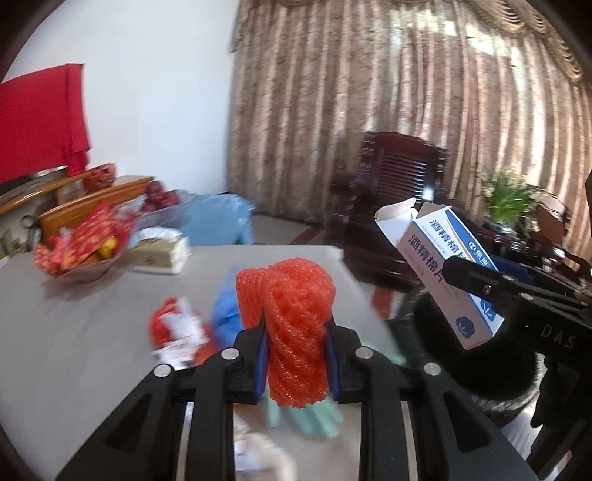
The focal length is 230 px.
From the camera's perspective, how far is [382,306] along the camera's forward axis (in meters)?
1.150

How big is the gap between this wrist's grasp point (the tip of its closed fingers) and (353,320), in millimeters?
261

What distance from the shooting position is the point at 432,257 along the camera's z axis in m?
0.136

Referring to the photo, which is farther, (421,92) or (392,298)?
(421,92)

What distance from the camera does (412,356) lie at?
0.843 ft

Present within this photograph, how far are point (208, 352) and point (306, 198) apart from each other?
6.621 ft

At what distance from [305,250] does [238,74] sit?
8.212 feet

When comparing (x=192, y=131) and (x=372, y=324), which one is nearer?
(x=372, y=324)

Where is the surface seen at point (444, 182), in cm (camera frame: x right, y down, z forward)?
(124.6, -58.2, 155.4)

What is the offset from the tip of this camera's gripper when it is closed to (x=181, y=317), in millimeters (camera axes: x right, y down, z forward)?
(-144, 47, 120)

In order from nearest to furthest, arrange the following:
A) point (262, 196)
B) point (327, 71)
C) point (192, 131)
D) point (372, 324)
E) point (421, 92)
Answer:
point (372, 324) → point (421, 92) → point (327, 71) → point (192, 131) → point (262, 196)

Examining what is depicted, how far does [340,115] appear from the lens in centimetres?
172.2

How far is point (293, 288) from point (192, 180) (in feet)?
7.712

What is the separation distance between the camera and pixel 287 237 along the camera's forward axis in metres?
1.905

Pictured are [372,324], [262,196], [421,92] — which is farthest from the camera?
[262,196]

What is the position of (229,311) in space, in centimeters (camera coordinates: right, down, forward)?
(-8.1, 7.3, 26.3)

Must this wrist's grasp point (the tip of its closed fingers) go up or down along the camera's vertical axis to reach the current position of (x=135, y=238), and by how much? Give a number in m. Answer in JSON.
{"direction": "up", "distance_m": 0.066}

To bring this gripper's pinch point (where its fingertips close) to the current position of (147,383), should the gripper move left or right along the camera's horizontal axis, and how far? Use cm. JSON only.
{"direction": "left", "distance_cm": 5.0}

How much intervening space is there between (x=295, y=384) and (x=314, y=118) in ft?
7.084

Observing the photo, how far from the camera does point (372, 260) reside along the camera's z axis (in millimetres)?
1274

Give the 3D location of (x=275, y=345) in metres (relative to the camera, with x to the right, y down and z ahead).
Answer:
(-0.009, 0.042, 0.096)

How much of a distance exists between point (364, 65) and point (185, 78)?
163.7cm

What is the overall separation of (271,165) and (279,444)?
2.282 metres

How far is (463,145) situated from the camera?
4.463 feet

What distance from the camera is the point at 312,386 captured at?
9.7cm

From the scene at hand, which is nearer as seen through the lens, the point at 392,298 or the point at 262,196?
the point at 392,298

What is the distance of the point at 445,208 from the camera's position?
0.510 ft
